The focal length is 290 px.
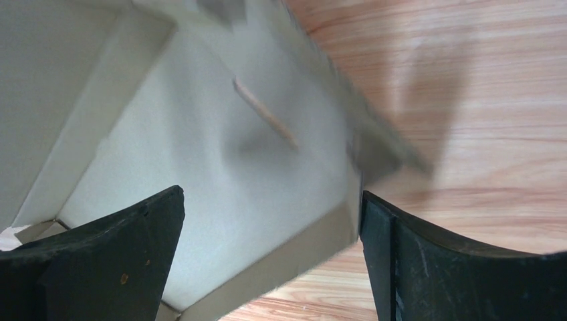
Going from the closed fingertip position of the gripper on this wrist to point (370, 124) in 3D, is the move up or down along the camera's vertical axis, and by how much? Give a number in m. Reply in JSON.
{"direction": "up", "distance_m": 0.035}

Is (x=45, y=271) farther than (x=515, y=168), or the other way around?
(x=515, y=168)

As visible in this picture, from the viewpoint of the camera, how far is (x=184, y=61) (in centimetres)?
15.7

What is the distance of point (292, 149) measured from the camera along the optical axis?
0.16m

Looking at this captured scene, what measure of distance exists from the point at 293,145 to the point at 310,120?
0.058ft

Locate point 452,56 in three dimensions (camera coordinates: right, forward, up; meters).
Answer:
(0.072, 0.119, 0.043)

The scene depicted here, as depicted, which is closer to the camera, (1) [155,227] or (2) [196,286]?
(1) [155,227]

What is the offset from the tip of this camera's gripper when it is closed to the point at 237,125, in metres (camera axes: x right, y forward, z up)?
(-0.018, 0.014, 0.037)

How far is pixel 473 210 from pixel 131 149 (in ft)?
0.68

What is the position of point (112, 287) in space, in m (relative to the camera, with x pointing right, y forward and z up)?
(-0.051, 0.087, -0.039)

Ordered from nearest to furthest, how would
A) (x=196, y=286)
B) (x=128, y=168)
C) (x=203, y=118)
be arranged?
(x=203, y=118) → (x=128, y=168) → (x=196, y=286)

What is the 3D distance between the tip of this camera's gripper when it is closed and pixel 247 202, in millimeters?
39

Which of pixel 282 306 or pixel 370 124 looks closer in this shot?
pixel 370 124

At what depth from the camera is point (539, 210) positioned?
0.439 ft

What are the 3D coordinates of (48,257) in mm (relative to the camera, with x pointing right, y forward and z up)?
(-52, 63, -22)

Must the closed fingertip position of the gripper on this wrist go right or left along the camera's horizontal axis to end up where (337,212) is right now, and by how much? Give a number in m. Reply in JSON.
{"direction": "right", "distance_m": 0.039}

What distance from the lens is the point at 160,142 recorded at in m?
0.18

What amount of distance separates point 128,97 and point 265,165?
9.6 cm

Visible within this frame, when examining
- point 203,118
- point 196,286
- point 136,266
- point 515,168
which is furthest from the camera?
point 196,286

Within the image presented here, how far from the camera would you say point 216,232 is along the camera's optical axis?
0.20m

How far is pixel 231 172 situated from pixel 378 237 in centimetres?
9.7

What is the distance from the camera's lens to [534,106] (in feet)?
0.39

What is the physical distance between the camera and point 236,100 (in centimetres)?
15.7

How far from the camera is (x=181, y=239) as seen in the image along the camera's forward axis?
21.7cm

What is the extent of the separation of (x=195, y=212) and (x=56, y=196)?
0.12 m

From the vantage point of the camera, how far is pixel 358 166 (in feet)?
0.50

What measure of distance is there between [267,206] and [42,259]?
0.13 metres
